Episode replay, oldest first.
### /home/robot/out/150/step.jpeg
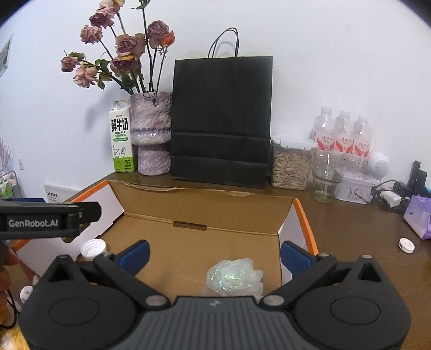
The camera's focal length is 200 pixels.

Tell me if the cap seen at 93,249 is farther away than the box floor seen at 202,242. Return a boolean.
false
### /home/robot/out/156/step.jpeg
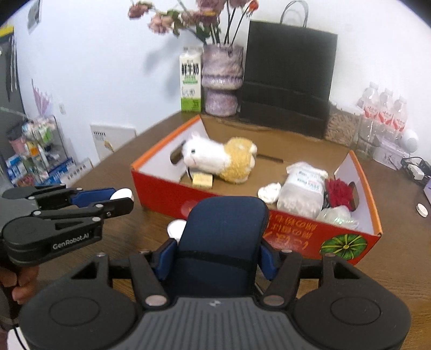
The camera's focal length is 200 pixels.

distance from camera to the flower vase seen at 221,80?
53.4 cm
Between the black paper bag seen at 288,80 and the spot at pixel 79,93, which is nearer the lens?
the black paper bag seen at 288,80
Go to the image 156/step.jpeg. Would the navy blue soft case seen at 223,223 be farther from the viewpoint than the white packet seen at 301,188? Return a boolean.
false
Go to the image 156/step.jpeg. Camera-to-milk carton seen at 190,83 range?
59.8 cm
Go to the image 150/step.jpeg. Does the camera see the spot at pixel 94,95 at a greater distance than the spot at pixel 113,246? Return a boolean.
true
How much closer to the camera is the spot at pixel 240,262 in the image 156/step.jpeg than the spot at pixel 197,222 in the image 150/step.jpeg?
22.4 cm
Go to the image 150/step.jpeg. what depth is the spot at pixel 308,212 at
38.3 cm
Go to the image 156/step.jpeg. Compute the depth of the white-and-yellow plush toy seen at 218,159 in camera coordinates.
31.1 cm
